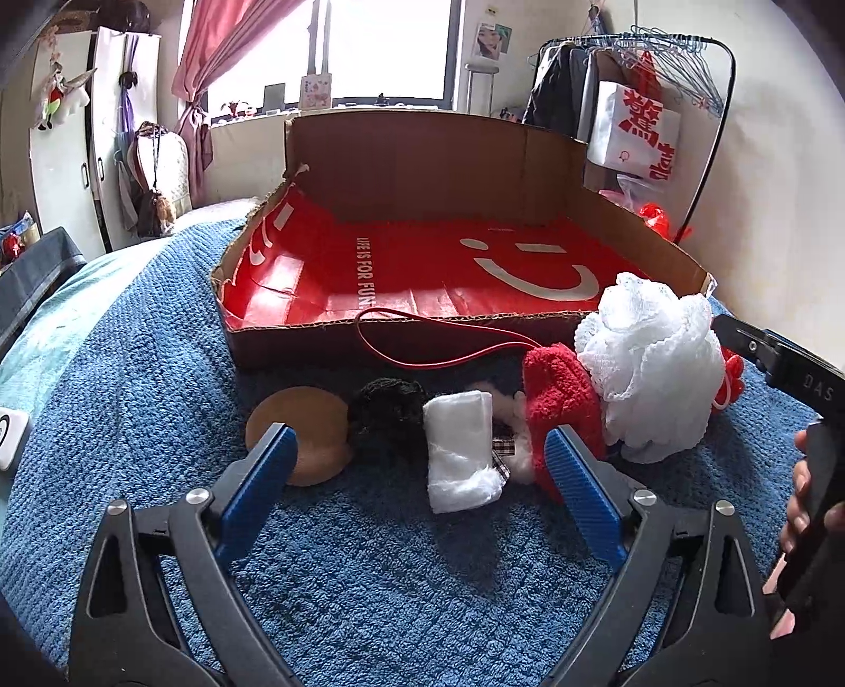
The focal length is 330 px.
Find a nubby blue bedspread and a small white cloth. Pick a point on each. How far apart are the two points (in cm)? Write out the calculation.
Nubby blue bedspread: pixel (368, 590), depth ≈ 9.4 cm
Small white cloth: pixel (465, 480), depth ≈ 11.3 cm
Offset across the image ≈ 5.5 cm
Depth offset = 11.3 - 9.4 = 1.9 cm
Total distance = sqrt(offset across the image^2 + depth offset^2) = sqrt(5.5^2 + 1.9^2) = 5.8 cm
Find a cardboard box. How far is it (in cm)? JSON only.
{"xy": [376, 165], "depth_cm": 33.8}
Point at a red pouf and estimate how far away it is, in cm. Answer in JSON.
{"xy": [561, 395], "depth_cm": 12.6}
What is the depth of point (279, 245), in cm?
24.5
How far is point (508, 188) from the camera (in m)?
0.38
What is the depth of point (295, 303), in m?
0.21
